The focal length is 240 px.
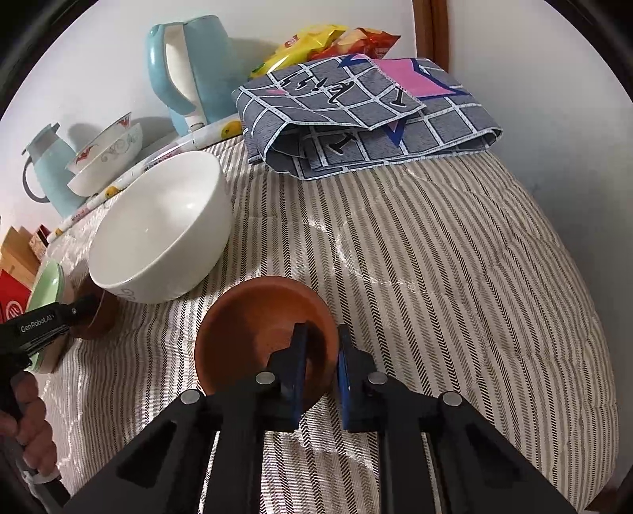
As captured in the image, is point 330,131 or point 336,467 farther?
point 330,131

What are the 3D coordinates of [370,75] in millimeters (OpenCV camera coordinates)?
(54, -216, 205)

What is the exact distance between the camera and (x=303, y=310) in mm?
117

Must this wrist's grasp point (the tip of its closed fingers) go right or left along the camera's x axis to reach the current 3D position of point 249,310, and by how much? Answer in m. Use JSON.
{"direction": "left", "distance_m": 0.039}

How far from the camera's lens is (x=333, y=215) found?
0.174 m

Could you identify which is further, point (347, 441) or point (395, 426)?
point (347, 441)

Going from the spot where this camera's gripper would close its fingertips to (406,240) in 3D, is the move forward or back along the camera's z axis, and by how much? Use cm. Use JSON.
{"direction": "forward", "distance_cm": 2.5}

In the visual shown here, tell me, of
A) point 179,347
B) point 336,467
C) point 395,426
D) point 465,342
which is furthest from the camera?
point 179,347

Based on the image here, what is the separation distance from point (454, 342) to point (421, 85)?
261 mm

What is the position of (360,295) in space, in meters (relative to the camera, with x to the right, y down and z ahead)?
(0.022, 0.015, 0.139)

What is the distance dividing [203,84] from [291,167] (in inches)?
8.82

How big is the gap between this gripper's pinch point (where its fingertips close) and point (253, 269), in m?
0.066

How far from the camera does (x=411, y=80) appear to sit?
0.650ft

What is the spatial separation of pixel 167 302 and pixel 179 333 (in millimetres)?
33

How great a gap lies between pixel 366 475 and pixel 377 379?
6.4 centimetres

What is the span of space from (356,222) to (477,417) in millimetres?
141

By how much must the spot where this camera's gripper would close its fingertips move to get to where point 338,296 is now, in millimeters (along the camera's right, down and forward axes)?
(9, -21, 12)

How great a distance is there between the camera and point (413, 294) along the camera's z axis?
5.34 inches

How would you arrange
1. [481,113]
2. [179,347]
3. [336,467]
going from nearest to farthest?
[336,467] < [179,347] < [481,113]

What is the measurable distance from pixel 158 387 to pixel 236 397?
106mm

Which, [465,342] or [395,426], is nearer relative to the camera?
[395,426]

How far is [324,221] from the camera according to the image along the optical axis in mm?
172

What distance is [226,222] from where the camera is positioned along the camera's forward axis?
14.1 centimetres

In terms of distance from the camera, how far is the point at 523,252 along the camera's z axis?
134 mm

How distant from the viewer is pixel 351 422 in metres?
0.065

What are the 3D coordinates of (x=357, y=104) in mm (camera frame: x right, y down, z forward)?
(36, -167, 205)

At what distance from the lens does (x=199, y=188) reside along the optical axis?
16.2 centimetres
